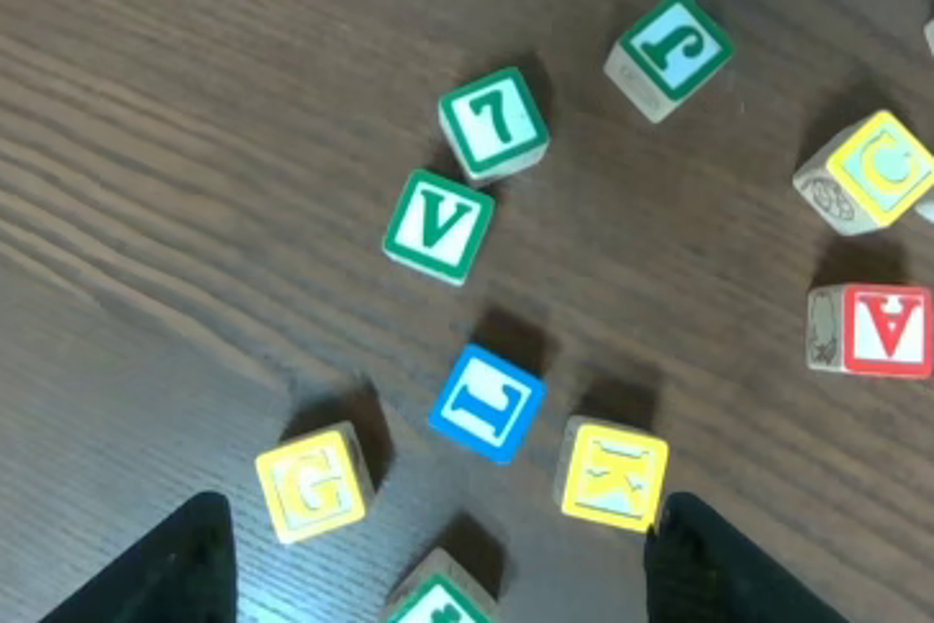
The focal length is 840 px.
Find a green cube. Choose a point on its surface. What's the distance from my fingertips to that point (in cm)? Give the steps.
Where the fingertips would meet: at (426, 542), depth: about 9.5 cm
Green cube: at (493, 126), depth: about 28.3 cm
Ahead = object depth - fingertip depth = 28.3 - 9.5 = 18.8 cm
Right of the fingertips: about 2.1 cm
Down from the fingertips: about -7.4 cm
Straight-line distance = sqrt(ahead^2 + right^2 + down^2) = sqrt(18.8^2 + 2.1^2 + (-7.4)^2) = 20.3 cm
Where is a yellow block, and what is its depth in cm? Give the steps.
Pixel: (311, 473)
Edge pixels: (268, 500), (365, 467)
Size in pixels = sqrt((365 - 268)^2 + (500 - 467)^2) = 102 px
Real size: about 3.3 cm
Depth = focal length * real size / size in pixels = 840 * 3.3 / 102 = 27.2 cm
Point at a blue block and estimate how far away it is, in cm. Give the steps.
Pixel: (493, 396)
Edge pixels: (467, 448), (508, 365)
Size in pixels = sqrt((508 - 467)^2 + (448 - 365)^2) = 93 px
Real size: about 3.0 cm
Depth = focal length * real size / size in pixels = 840 * 3.0 / 93 = 27.1 cm
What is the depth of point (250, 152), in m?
0.315
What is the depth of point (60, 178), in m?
0.316
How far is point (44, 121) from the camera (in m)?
0.318
